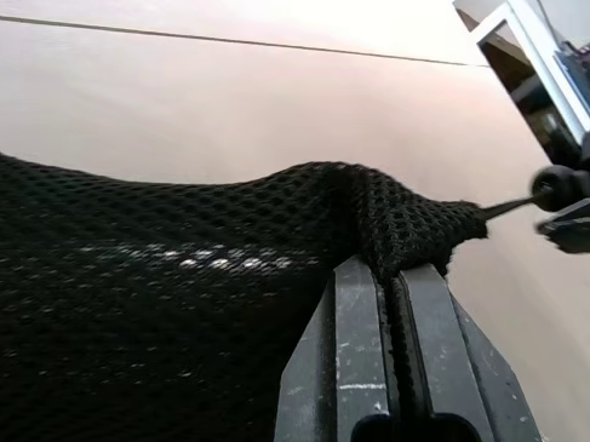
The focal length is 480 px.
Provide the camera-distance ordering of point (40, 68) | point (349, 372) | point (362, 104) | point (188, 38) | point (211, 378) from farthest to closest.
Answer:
1. point (362, 104)
2. point (188, 38)
3. point (40, 68)
4. point (211, 378)
5. point (349, 372)

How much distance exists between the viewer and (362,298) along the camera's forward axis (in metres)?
0.07

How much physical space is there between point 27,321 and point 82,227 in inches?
0.89

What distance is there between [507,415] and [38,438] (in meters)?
0.10

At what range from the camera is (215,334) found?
0.10 meters

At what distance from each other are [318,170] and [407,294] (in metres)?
0.05

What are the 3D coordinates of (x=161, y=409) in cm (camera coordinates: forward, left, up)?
(9.7, 2.7, -3.8)

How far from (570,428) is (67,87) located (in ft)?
1.14

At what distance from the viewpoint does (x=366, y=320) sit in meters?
0.07

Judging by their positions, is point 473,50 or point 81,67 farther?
point 473,50

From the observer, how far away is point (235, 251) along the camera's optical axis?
10.3cm

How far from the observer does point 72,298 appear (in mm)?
100

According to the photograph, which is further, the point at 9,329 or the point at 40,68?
the point at 40,68

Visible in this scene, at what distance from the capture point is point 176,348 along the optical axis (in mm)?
97

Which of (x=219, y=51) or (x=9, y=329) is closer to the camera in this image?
(x=9, y=329)

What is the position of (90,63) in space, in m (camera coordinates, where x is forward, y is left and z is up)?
(0.192, 0.079, 0.061)

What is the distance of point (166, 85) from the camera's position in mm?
213

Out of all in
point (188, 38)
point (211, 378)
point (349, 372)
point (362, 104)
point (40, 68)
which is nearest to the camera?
point (349, 372)

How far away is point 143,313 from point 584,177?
149 mm

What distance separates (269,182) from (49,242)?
0.169 ft

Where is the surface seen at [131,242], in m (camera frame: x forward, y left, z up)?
(0.106, 0.035, -0.005)

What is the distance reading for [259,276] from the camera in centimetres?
9.9

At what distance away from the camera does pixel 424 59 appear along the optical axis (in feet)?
1.52
